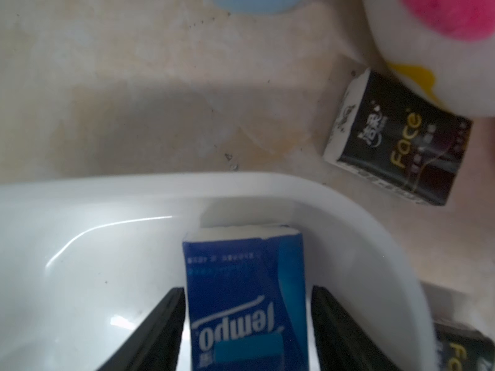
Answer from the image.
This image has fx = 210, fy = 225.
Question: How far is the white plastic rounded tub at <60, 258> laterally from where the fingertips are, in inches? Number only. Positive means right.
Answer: -3.6

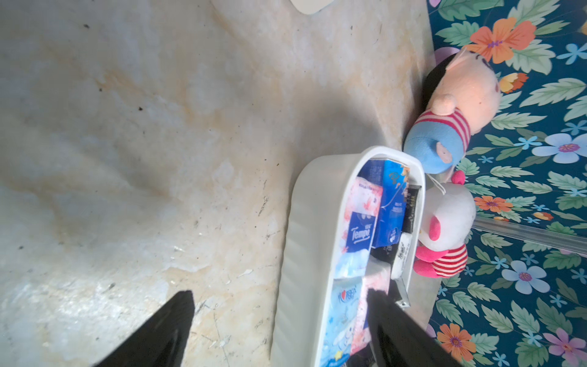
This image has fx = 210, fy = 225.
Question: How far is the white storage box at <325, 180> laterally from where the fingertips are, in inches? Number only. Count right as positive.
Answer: 1.1

